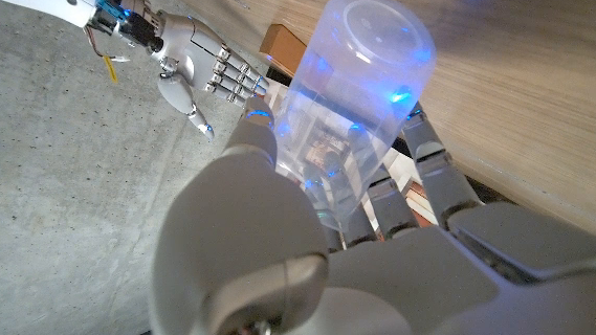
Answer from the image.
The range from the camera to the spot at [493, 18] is 0.110m.
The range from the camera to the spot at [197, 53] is 0.371m.
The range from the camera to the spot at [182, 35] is 0.346m.
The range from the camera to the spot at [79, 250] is 0.847m.
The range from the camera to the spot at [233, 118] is 1.051m.
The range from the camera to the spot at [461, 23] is 0.125m.
